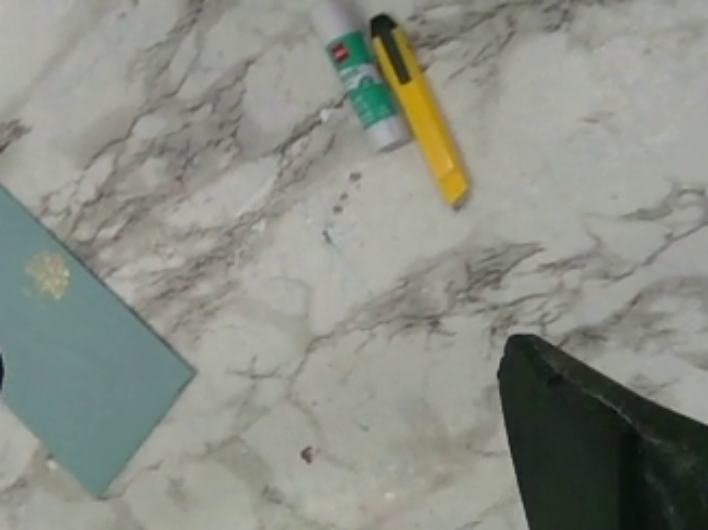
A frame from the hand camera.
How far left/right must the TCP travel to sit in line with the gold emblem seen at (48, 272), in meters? My estimate is 0.135 meters to the left.
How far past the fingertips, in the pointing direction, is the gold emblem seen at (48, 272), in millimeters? Roughly 246 millimeters.
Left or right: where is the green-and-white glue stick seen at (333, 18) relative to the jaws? Confirmed: right.
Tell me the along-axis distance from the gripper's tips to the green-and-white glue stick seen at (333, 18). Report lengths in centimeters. Roughly 29.9 centimeters ahead of the tips.
